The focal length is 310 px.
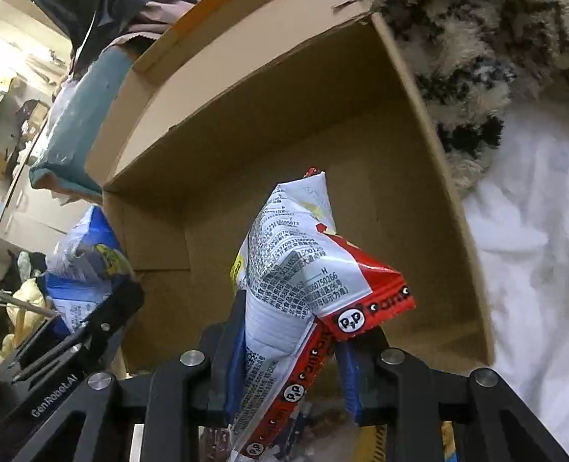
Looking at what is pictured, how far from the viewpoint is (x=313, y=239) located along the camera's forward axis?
0.09 m

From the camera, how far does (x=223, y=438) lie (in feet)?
0.81

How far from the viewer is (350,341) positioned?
8.5 centimetres

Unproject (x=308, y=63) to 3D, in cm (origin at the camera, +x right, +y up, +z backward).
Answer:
(1.4, 9.9, -16.7)

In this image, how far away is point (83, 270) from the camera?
0.511ft

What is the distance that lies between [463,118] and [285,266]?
0.576 feet

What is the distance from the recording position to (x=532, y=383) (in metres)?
0.13

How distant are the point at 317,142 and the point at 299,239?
7.33 inches

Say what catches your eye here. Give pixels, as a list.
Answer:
- fluffy striped blanket (560, 7)

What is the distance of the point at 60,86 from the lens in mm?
768

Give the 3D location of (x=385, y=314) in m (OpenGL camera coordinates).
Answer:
(0.027, -0.023, -0.080)

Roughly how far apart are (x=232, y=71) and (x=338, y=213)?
0.13 m

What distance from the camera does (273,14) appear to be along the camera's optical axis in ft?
0.71

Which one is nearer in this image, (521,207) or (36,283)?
(521,207)

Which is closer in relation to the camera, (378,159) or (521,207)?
(521,207)

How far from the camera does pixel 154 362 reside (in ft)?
0.87

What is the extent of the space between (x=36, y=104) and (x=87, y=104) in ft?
8.65

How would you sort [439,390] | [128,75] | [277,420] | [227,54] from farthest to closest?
[128,75] > [227,54] > [277,420] > [439,390]
